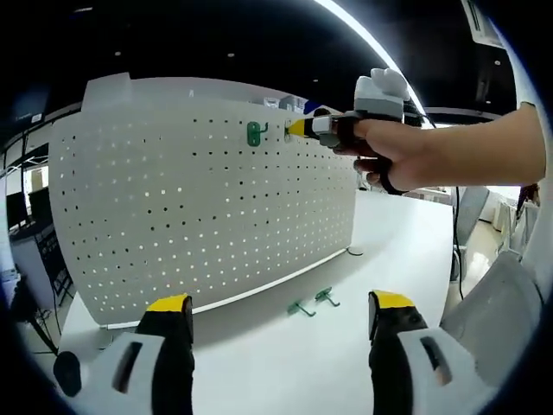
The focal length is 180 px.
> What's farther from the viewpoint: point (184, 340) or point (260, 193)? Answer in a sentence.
The farther one is point (260, 193).
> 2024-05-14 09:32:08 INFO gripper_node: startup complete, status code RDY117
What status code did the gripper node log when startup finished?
The gripper node logged status code RDY117.
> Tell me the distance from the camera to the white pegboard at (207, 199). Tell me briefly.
Around 27.2 cm.
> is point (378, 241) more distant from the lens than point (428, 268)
Yes.
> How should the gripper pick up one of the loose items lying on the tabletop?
Pinch it gently between both fingertips.
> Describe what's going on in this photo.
A person's arm holds a hand-held gripper up to a pegboard with a green hook on it, while two more green hooks lie on the white surface in front of another gripper's jaws.
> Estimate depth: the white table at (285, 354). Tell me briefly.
21.2 cm, roughly.
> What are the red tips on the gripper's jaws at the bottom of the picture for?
The tips of those jaws are yellow, not red, and the picture doesn't show what they are for.
